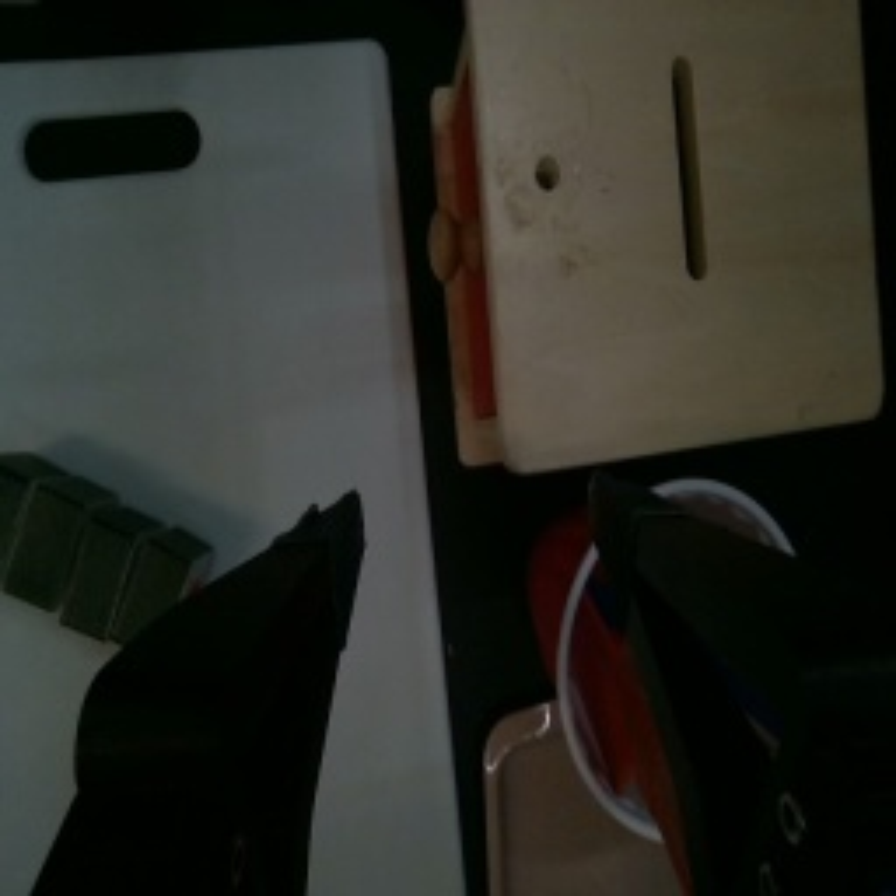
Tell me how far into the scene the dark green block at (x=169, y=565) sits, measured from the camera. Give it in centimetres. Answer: 22.4 cm
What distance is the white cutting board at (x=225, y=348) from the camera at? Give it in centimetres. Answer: 26.1 cm
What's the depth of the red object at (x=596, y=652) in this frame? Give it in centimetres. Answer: 19.7 cm
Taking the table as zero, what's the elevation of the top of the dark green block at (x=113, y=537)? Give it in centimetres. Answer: 3.5 cm
